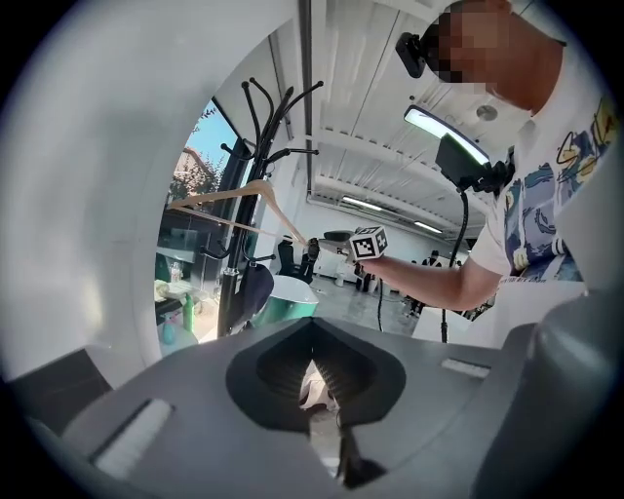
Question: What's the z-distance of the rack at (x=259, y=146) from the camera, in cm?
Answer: Approximately 41 centimeters.

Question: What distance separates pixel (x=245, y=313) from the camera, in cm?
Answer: I'd say 44 centimeters.

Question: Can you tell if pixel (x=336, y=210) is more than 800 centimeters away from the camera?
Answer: no

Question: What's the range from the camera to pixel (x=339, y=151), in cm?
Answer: I'd say 236 centimeters.

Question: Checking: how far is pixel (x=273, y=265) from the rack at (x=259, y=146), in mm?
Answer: Straight line: 2418 millimeters.

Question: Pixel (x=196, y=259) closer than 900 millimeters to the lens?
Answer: no

